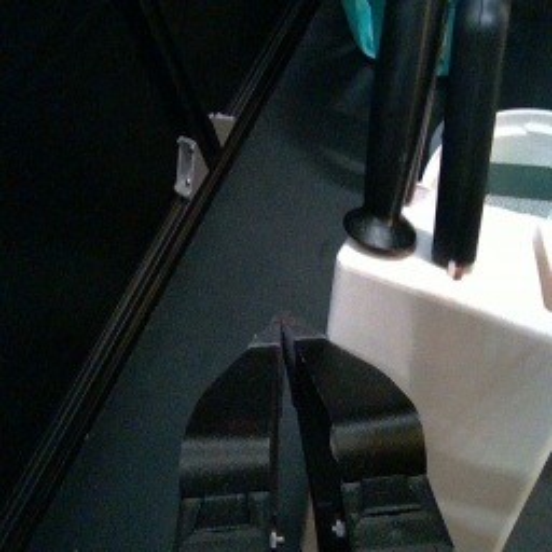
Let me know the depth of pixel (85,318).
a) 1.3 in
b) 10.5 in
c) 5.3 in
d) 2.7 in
b
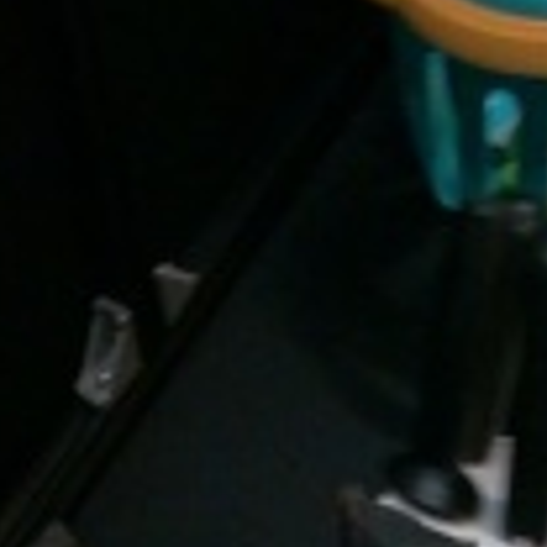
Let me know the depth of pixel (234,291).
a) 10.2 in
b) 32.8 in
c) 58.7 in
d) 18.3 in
d
